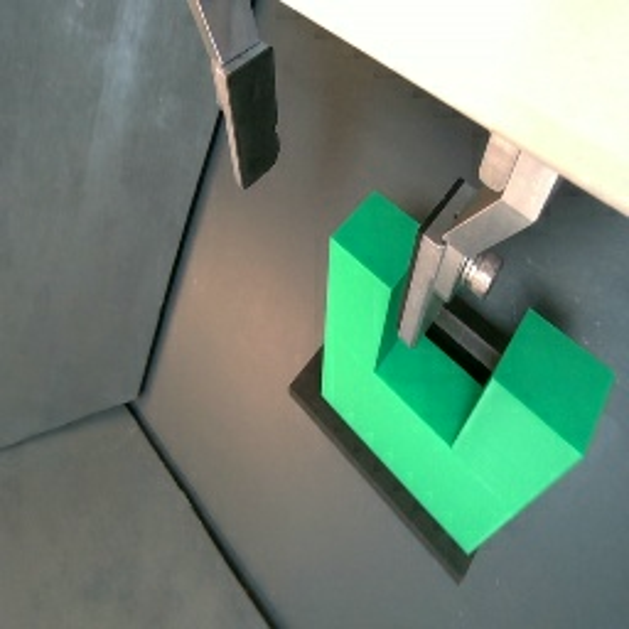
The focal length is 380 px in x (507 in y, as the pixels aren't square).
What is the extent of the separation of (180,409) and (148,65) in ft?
0.69

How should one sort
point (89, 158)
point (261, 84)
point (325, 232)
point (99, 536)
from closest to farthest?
point (261, 84) < point (325, 232) < point (89, 158) < point (99, 536)

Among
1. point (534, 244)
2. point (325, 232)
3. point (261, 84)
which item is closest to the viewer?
point (261, 84)

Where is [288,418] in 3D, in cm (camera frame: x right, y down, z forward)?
(-1.4, 5.8, 28.4)

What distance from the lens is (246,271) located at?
0.30 meters

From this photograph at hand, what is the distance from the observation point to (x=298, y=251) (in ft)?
0.89

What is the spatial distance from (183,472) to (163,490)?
0.77 inches

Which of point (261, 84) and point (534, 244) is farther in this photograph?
point (534, 244)

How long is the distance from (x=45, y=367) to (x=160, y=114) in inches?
7.91

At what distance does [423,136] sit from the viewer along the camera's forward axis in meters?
0.22

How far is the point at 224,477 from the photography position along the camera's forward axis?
12.64 inches

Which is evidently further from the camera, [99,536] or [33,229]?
[99,536]

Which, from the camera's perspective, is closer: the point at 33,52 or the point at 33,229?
the point at 33,52

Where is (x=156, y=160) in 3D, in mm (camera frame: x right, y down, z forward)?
(-118, -89, 297)

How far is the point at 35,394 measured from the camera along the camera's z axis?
1.139ft

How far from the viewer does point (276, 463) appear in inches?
11.50

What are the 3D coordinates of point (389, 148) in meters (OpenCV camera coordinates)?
(0.050, -0.076, 0.234)

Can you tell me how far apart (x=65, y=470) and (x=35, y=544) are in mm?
48

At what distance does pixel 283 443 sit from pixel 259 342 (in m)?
0.06

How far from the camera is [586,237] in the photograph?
186mm

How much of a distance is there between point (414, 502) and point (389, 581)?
0.233 ft

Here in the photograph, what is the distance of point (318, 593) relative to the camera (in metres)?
0.28

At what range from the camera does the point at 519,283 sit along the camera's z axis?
20.2 centimetres
